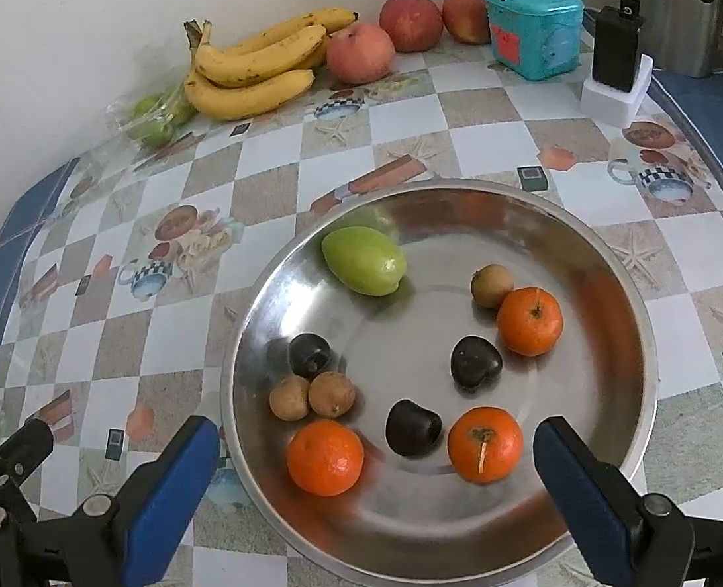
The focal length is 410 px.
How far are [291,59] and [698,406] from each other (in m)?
0.469

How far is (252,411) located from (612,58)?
376mm

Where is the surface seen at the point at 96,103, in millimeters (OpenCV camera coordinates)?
(-441, -319, 516)

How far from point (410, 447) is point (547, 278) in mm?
130

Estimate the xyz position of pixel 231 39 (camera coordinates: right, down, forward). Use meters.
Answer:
(-0.182, -0.354, 0.464)

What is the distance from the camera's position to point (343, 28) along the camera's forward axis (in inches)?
15.97

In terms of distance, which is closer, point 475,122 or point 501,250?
point 501,250

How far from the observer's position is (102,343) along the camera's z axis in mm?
317

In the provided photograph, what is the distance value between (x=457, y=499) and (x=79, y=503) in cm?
29.5

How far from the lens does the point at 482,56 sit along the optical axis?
382mm

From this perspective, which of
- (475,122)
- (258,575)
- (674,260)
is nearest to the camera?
(258,575)

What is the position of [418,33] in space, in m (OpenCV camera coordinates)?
(0.061, -0.293, 0.386)

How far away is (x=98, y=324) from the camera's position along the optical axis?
0.331 meters

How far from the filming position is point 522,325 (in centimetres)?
19.7

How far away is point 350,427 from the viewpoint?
0.223 meters

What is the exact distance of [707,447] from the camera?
0.152 metres

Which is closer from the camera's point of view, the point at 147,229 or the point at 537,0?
the point at 537,0

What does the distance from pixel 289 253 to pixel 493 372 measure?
0.145 meters

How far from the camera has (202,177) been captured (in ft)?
1.274

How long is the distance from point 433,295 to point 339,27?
0.353 m

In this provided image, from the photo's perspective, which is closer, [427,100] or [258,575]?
[258,575]

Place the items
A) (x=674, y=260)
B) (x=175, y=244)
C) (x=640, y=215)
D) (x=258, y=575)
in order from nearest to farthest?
1. (x=258, y=575)
2. (x=674, y=260)
3. (x=640, y=215)
4. (x=175, y=244)

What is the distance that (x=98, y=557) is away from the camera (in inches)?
1.94
